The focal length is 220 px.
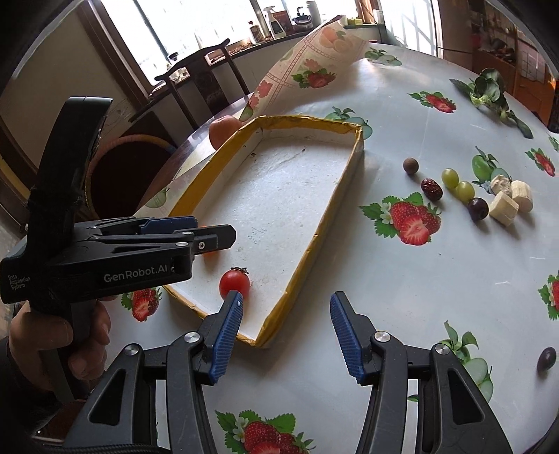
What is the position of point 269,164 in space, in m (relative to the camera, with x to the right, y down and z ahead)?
(-0.023, -0.116, 0.312)

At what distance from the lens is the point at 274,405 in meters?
0.145

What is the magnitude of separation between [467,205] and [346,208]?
0.516 ft

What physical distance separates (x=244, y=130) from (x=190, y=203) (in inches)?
5.81

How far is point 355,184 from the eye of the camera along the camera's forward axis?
9.89 inches

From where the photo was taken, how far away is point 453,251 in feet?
0.564

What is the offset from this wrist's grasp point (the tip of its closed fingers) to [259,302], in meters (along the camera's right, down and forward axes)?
(-0.026, 0.024, 0.075)

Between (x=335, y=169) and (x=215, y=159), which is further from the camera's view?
(x=215, y=159)

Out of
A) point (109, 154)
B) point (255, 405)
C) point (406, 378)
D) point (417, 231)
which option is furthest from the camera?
point (109, 154)

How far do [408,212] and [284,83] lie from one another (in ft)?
1.237

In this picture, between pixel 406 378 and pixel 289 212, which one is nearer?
pixel 406 378

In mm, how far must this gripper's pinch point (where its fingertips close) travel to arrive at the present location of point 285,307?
45

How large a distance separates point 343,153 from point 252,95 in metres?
0.250

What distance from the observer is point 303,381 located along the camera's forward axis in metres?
0.153

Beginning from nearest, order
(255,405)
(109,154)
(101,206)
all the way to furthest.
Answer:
(255,405)
(109,154)
(101,206)

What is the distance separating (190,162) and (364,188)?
1.416 feet

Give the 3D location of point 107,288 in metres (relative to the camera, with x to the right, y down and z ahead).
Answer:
(-0.077, 0.021, 0.068)

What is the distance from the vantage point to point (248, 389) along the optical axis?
0.159 meters

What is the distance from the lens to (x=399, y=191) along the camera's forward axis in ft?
0.747

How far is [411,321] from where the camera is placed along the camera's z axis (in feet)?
0.504

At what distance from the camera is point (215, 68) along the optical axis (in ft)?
2.886

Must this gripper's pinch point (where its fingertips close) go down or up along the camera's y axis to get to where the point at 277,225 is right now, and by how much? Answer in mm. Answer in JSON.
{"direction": "up", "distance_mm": 54}

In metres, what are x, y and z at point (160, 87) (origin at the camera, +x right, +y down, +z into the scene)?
(-0.690, -0.849, 0.818)

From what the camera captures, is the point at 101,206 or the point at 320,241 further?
the point at 101,206

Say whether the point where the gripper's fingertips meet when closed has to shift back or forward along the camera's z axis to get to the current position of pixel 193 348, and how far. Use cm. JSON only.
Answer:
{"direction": "back", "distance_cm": 5.9}

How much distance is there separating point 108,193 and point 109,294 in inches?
60.33

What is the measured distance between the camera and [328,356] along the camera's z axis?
6.31 inches
